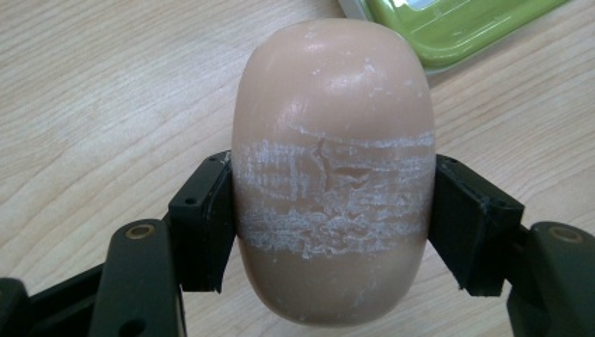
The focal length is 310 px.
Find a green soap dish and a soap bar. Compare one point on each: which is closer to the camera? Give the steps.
Green soap dish: at (437, 17), depth: about 12.8 cm
Soap bar: at (333, 155), depth: about 6.3 cm
Compare the depths: 6.3 < 12.8
Closer: soap bar
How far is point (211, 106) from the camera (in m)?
0.14
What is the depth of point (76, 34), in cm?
13.3
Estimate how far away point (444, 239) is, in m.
0.08
